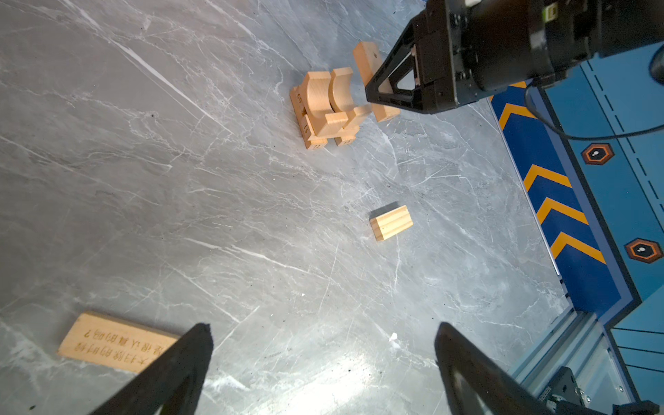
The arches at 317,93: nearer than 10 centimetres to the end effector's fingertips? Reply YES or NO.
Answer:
NO
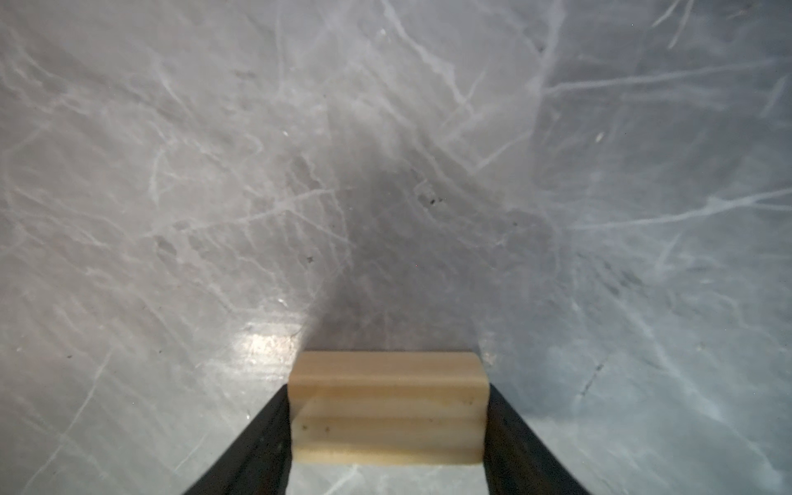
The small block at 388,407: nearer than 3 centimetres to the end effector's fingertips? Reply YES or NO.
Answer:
YES
